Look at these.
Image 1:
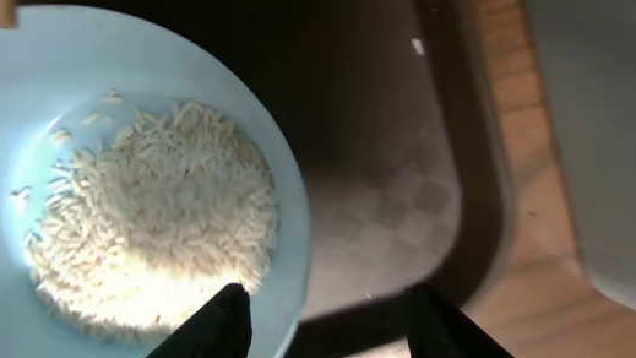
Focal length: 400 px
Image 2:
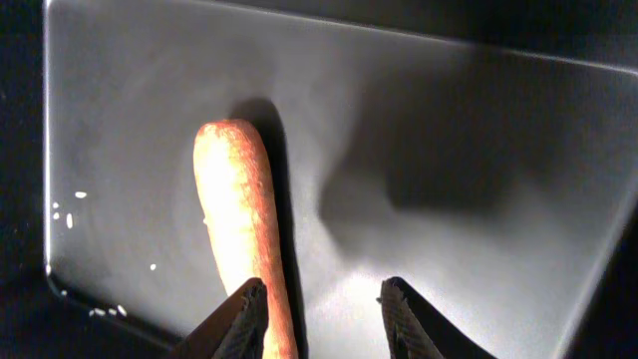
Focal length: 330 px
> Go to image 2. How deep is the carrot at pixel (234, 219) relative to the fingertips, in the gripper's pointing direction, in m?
0.023 metres.
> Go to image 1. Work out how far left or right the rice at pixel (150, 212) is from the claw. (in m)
Left by 0.057 metres.
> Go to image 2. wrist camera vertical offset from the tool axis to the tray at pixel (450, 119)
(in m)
Up by 0.043 metres.
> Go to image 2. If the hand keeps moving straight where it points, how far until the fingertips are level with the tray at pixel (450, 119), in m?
0.037 metres.
